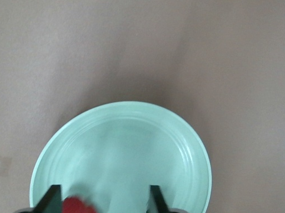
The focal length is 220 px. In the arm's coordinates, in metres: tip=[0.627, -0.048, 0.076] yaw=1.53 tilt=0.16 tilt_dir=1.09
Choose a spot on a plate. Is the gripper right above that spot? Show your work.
Plate: at (122, 145)
Where the gripper would land: (99, 158)
Offset right in the image ~ 0.027 m
Offset up in the image ~ 0.013 m
Image right, in the arm's axes = (cos(yaw), sin(yaw)) = (cos(1.53), sin(1.53)) = (0.041, 0.999)
Image up, in the arm's axes = (-sin(yaw), cos(yaw)) = (-0.999, 0.041)
Move = offset right * image right + offset up * image up = 0.027 * (0.041, 0.999) + 0.013 * (-0.999, 0.041) = (-0.012, 0.028) m
New position = tip + move = (0.627, -0.048) + (-0.012, 0.028) = (0.615, -0.020) m
Distance to move = sqrt((-0.012)**2 + 0.028**2) = 0.030 m
Lined up (within 0.02 m)? 0.030 >= 0.02, so no
